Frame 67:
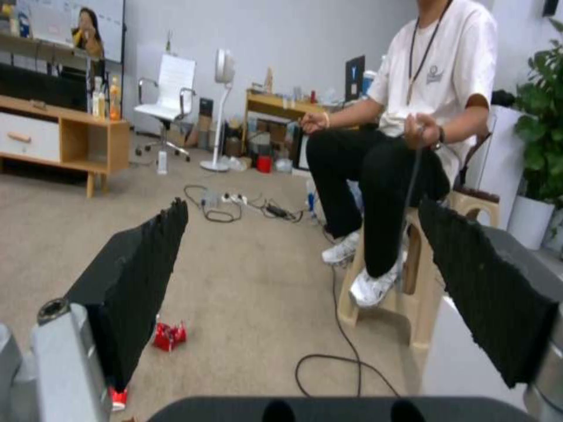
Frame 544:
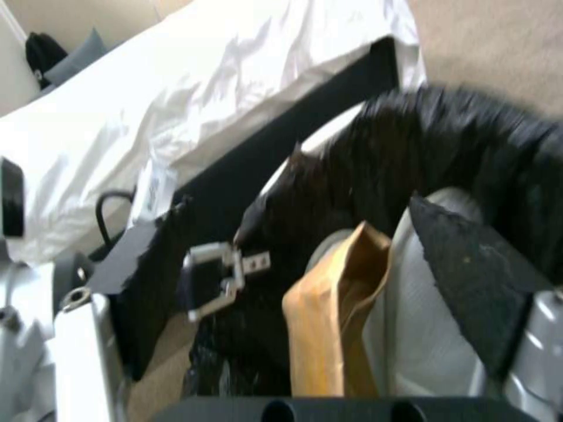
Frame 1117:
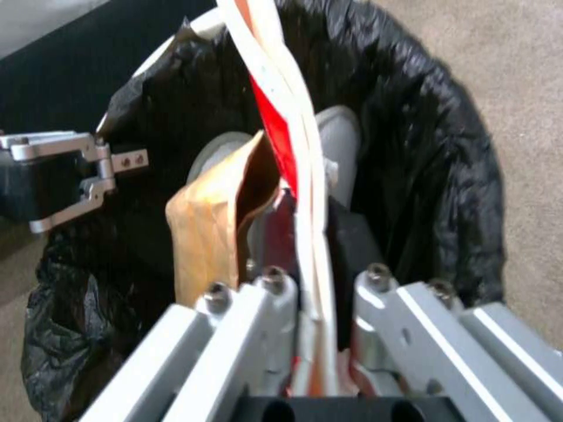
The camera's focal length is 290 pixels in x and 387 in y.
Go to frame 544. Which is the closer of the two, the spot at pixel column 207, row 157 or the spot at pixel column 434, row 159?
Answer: The spot at pixel column 434, row 159, I think.
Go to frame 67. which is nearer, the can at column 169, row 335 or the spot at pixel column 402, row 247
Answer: The closer one is the can at column 169, row 335.
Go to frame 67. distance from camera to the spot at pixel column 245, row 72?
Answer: I'd estimate 4.68 m.
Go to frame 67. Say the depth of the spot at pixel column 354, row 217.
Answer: Estimated at 1.36 m.
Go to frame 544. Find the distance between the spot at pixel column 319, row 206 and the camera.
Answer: It's 0.26 m away.
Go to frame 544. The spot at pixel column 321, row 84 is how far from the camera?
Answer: 0.70 m or so.
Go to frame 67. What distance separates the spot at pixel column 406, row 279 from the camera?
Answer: About 1.19 m.
